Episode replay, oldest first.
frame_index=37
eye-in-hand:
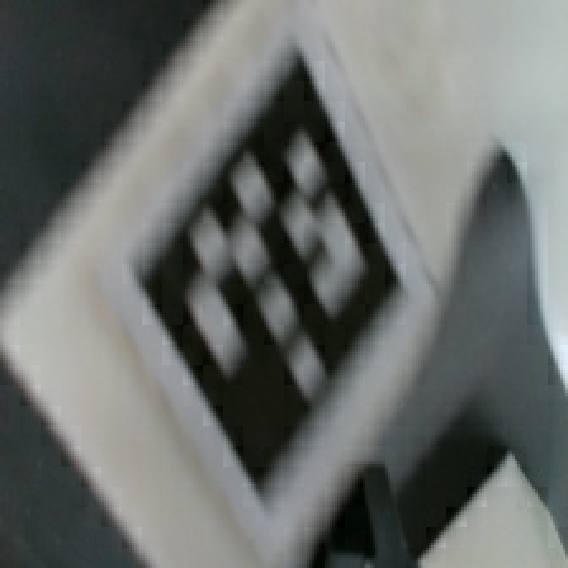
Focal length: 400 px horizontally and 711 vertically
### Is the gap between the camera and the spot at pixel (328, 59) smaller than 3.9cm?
No.

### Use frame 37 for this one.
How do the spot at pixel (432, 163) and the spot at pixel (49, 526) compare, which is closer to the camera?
The spot at pixel (432, 163).

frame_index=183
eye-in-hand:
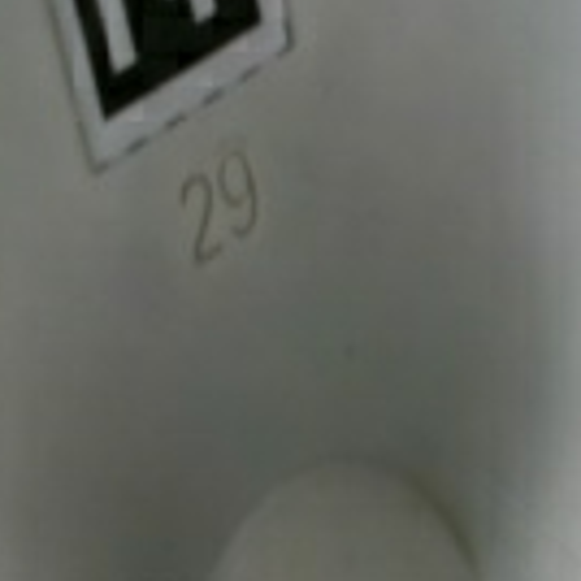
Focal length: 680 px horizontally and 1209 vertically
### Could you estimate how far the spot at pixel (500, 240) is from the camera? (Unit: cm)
Approximately 9.8cm.

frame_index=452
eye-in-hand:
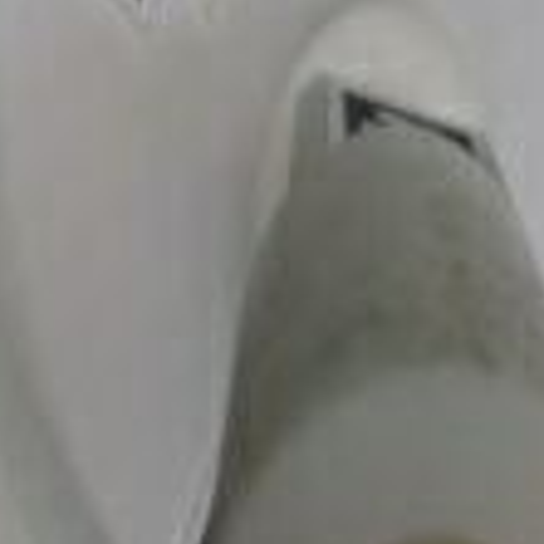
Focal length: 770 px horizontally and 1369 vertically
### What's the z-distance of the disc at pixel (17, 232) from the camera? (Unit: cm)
Approximately 18.3cm.

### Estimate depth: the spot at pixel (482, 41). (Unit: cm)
Approximately 16.0cm.

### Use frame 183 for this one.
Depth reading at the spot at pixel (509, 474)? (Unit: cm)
Approximately 10.1cm.

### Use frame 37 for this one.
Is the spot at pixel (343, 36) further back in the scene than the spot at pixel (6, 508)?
No.

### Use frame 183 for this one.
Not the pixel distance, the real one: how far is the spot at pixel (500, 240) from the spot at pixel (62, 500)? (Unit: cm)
Approximately 6.5cm.

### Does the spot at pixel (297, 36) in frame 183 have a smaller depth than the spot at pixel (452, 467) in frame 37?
Yes.

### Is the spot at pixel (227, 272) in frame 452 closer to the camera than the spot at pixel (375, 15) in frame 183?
No.

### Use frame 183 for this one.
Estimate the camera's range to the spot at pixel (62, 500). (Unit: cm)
Approximately 9.4cm.

